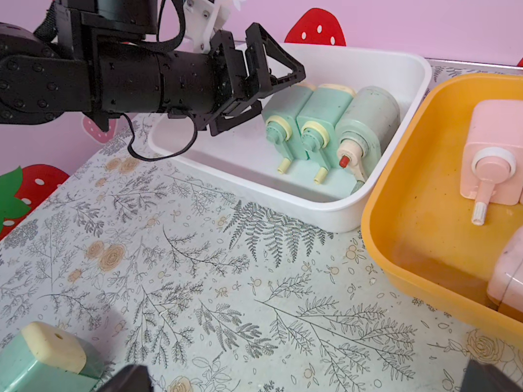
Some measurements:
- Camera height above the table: 31 cm
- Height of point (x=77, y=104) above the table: 21 cm
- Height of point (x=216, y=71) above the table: 16 cm
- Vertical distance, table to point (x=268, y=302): 0 cm
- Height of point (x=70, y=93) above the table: 22 cm
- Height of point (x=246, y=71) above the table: 15 cm
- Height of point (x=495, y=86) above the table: 6 cm
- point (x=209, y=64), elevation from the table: 17 cm
